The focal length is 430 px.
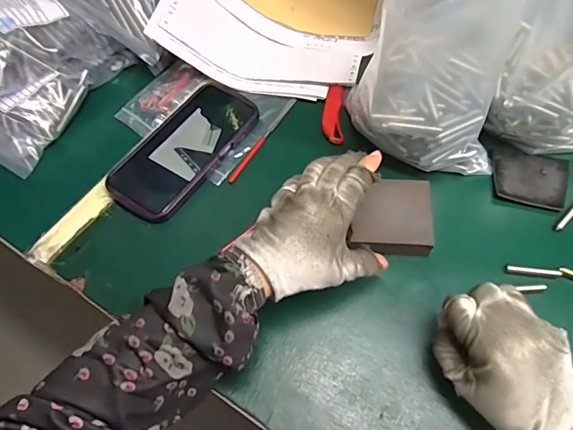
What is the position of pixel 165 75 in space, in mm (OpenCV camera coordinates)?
(-141, -165, 526)

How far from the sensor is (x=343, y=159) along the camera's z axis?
0.385 m

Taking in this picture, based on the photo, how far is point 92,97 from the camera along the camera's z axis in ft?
1.745

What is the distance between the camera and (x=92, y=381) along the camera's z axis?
11.46 inches

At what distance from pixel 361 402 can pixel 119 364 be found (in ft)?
0.601

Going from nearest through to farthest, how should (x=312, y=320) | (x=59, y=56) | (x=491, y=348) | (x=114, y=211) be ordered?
1. (x=491, y=348)
2. (x=312, y=320)
3. (x=114, y=211)
4. (x=59, y=56)

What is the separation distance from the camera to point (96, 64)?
52.6cm

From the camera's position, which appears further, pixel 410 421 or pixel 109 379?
pixel 410 421

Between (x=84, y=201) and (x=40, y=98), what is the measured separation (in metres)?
0.132

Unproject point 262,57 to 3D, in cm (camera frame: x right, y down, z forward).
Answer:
(-2.8, -19.2, 53.2)

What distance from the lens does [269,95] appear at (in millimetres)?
509

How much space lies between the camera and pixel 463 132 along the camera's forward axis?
1.278ft

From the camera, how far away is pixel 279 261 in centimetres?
31.5

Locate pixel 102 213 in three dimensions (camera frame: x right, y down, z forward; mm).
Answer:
(-183, -1, 452)

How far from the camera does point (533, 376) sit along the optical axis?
272mm

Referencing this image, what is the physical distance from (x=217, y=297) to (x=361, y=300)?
0.467ft

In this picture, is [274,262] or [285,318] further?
[285,318]

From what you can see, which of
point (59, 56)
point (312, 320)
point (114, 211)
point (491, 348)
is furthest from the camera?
point (59, 56)

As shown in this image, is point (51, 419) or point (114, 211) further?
point (114, 211)

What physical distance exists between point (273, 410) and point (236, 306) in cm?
10.5

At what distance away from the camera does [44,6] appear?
490 mm

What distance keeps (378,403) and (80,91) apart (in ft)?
1.502

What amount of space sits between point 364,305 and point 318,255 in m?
0.086
